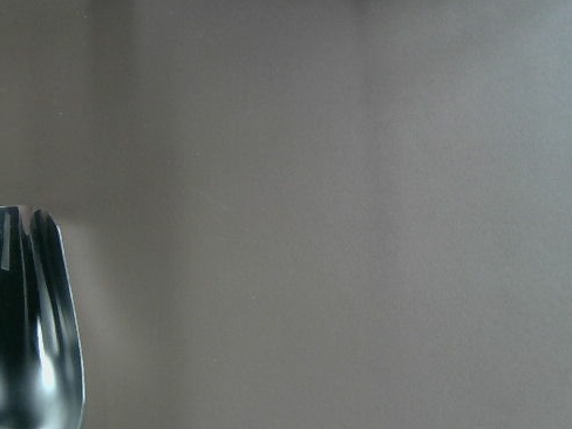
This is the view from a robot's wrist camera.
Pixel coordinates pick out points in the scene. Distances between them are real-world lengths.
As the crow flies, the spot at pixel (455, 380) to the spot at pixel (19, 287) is 243 millimeters.
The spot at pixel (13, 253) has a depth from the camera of 285 millimeters.
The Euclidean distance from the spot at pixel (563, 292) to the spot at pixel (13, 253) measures 304 millimeters.
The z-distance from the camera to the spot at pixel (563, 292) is 314 millimeters.
